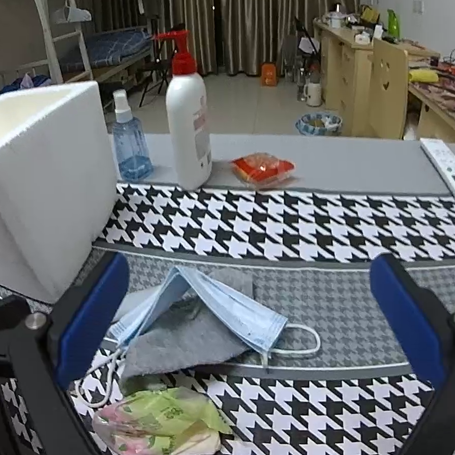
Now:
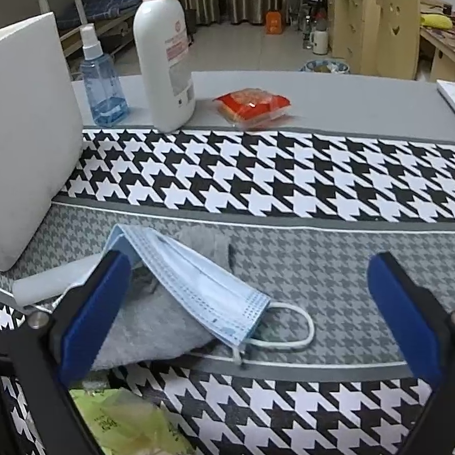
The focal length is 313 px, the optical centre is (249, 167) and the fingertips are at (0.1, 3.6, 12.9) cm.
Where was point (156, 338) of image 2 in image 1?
[200, 351]
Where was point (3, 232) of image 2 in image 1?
[56, 270]
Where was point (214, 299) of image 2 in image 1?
[246, 319]
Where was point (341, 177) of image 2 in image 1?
[337, 228]
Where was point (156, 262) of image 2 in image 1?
[204, 294]
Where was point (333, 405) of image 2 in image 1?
[338, 397]
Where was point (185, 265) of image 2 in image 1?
[222, 296]
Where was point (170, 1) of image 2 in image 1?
[195, 79]
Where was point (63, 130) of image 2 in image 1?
[103, 185]
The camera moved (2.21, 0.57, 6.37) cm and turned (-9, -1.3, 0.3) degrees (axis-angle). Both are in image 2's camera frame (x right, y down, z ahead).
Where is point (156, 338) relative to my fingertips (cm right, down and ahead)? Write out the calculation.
Match in image 1: (200, 351)
Lens distortion: too large to triangulate
Depth ~ 14.9 cm
Right of the camera ~ -5.2 cm
Down from the camera ~ 9.5 cm
Offset = (right, down, depth) - fingertips = (-5.2, 9.5, 14.9) - (0.1, 3.6, 12.9) = (-5.3, 5.9, 2.0) cm
Between the fingers? no
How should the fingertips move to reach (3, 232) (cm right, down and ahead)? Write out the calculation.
Match in image 1: (56, 270)
Lens distortion: too large to triangulate
Depth ~ 18.2 cm
Right of the camera ~ -19.0 cm
Down from the camera ~ 5.0 cm
Offset = (right, down, depth) - fingertips = (-19.0, 5.0, 18.2) - (0.1, 3.6, 12.9) = (-19.1, 1.4, 5.3) cm
Between the fingers? no
